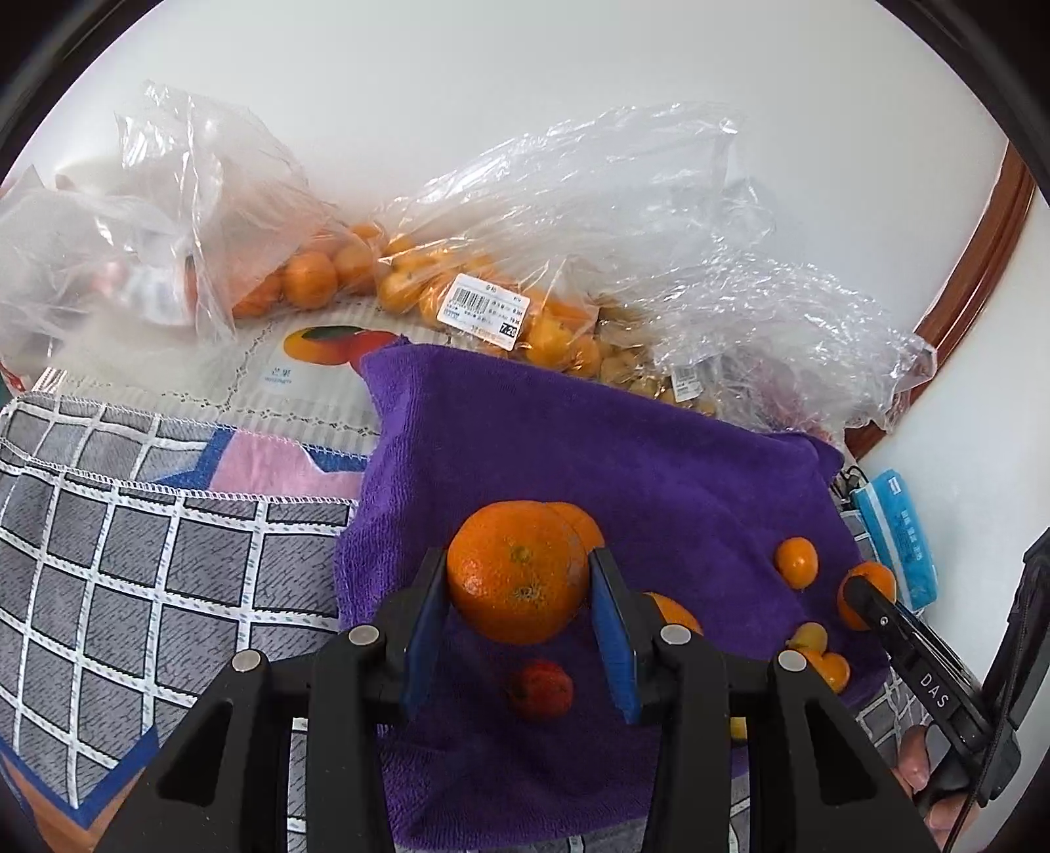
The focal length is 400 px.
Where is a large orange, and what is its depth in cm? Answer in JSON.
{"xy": [519, 579], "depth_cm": 9.7}
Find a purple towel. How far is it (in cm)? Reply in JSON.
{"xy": [694, 502], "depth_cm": 23.7}
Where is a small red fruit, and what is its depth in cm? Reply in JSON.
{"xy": [541, 688], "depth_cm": 12.3}
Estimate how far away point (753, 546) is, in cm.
22.5
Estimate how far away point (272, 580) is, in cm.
12.9
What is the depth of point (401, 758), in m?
0.079
